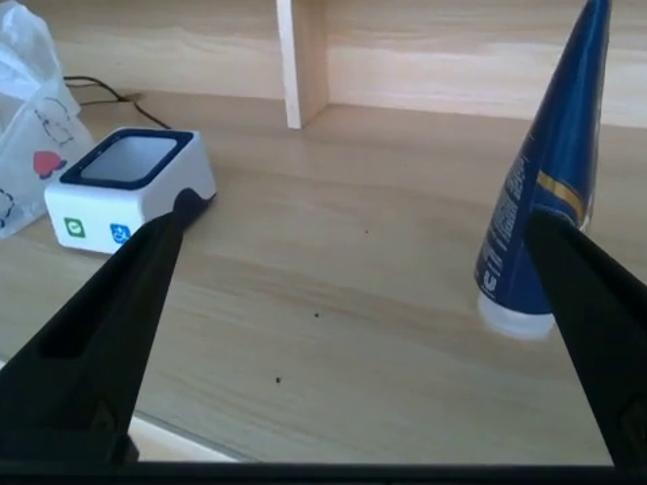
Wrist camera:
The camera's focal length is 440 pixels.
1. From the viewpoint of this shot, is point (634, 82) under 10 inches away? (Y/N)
N.
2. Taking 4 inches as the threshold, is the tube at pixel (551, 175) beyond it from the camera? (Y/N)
Y.
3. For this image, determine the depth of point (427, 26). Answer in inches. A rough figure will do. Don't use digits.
Twenty-one inches.
